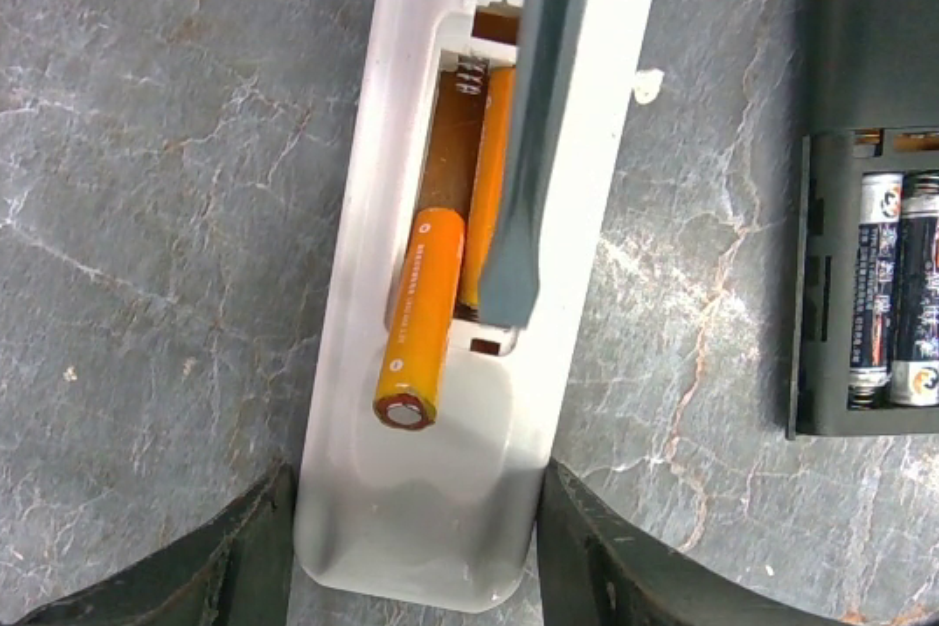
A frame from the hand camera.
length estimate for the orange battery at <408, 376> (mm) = 40
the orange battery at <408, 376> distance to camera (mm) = 105
